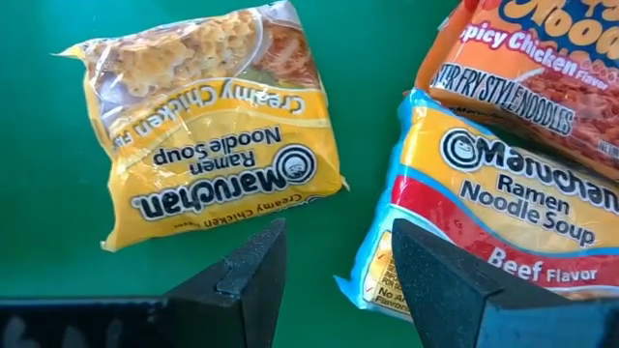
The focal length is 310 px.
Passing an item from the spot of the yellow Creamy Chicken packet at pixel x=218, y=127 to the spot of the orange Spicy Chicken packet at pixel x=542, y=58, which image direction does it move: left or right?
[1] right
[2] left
1
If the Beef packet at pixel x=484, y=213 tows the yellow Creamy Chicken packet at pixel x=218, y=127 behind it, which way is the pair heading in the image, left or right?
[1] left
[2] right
2
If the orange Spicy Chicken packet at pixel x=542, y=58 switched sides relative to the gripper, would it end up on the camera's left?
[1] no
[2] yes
2
